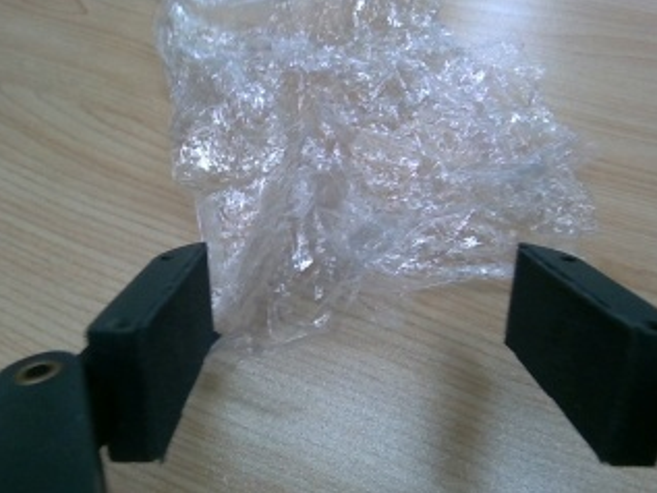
The z-distance from the camera to the surface at 631,210 is six inches.
The image puts the surface at 504,119 at a depth of six inches.
The distance from the camera to the surface at 469,239 is five inches.
The estimated depth of the surface at 200,170 from the camera is five inches.
Ranking the surface at 276,247 and the surface at 423,92 by depth, the farther comes out as the surface at 423,92.
In camera coordinates, the surface at 293,309 has a depth of five inches.
Between the surface at 631,210 and the surface at 276,247, the distance is four inches.
